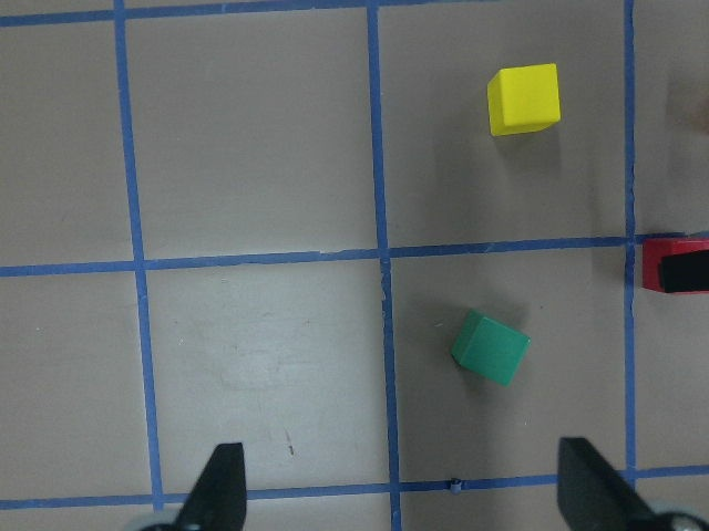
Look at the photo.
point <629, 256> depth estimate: 0.502 meters
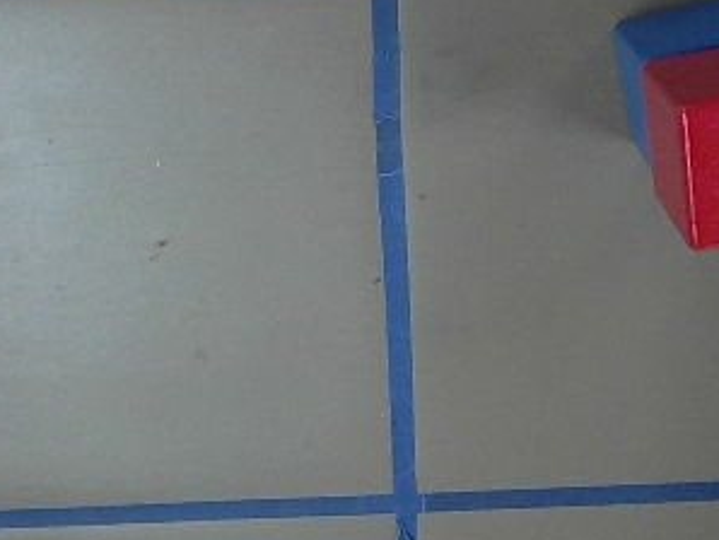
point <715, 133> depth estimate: 0.328 meters
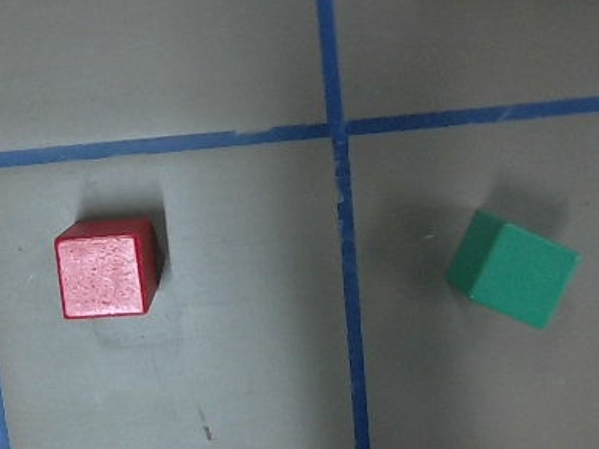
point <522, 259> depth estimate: 0.420 meters
